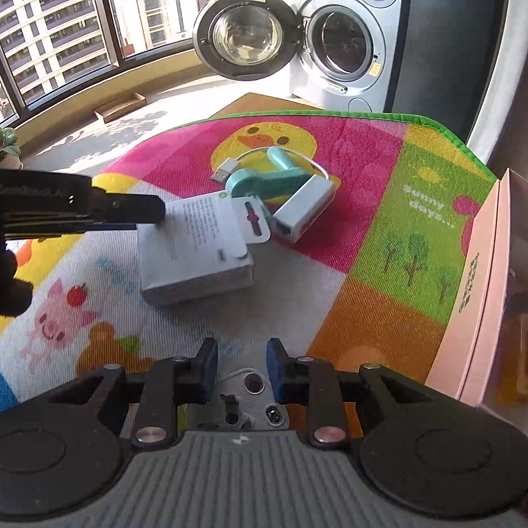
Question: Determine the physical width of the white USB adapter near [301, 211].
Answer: 2.3 centimeters

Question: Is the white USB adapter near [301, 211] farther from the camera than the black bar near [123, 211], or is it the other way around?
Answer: the white USB adapter

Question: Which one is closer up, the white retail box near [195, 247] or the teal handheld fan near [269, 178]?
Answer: the white retail box

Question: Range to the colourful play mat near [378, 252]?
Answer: 20.4 centimeters

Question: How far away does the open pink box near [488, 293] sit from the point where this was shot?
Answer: 12.3 centimeters

